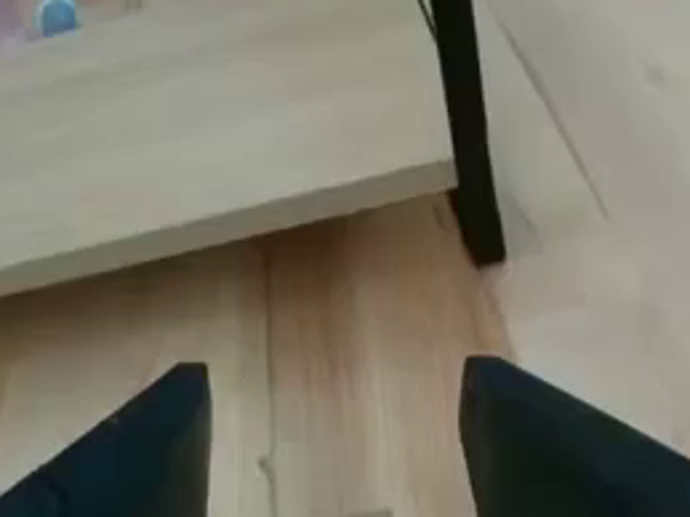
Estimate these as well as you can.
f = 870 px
How far is the shelf near (59, 161) from me, looking through this camera? Use a full sentence. Answer: The picture puts the shelf near (59, 161) at a depth of 32.8 centimetres.
pixel (57, 150) further than 50 centimetres from cam
True or false? Answer: false
Estimate, in the real 3D scene, the distance from the shelf near (59, 161) to pixel (57, 150). Use a full sentence. Answer: Measured in 3D, the distance from the shelf near (59, 161) to pixel (57, 150) is 1.1 centimetres.
